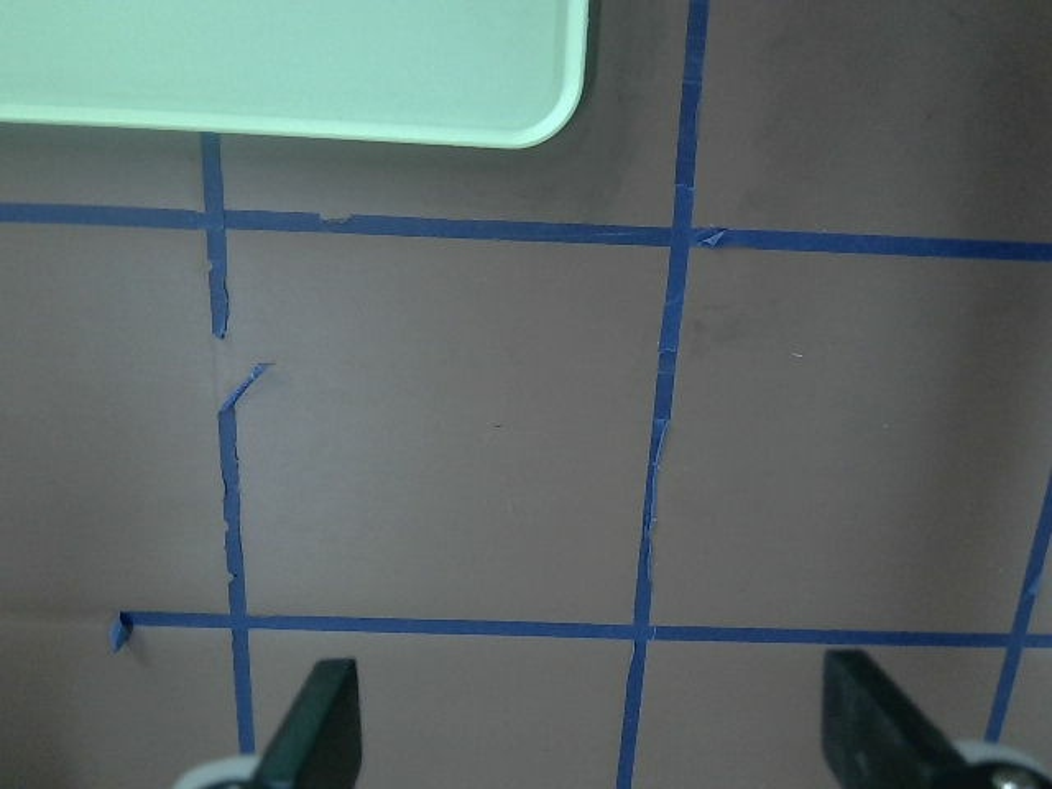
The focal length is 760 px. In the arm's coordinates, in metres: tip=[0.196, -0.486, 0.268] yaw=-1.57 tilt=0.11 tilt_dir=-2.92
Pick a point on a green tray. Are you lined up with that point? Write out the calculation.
Green tray: at (447, 73)
Spot straight below the gripper: (542, 399)
Gap right in the image ≈ -0.045 m
Gap up in the image ≈ 0.170 m
Image right, in the arm's axes = (cos(yaw), sin(yaw)) = (cos(-1.57), sin(-1.57)) = (0.001, -1.000)
Image up, in the arm's axes = (-sin(yaw), cos(yaw)) = (1.000, 0.001)
Move = gap right · image right + gap up · image up = -0.045 · (0.001, -1.000) + 0.170 · (1.000, 0.001) = (0.170, 0.045) m
Target = tip + move = (0.196, -0.486) + (0.170, 0.045) = (0.366, -0.441) m
Length of the move = √(0.170² + 0.045²) = 0.176 m
Lined up (within 0.02 m)? 0.176 ≥ 0.02, so no
